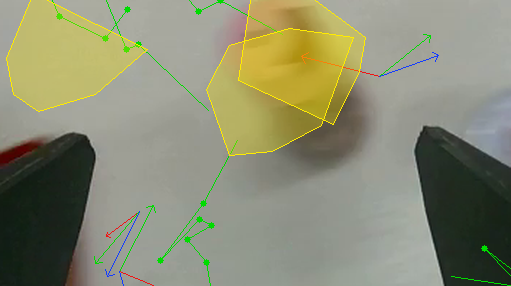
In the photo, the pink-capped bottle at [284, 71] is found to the right of the gripper.
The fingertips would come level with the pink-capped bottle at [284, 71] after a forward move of 9.5cm.
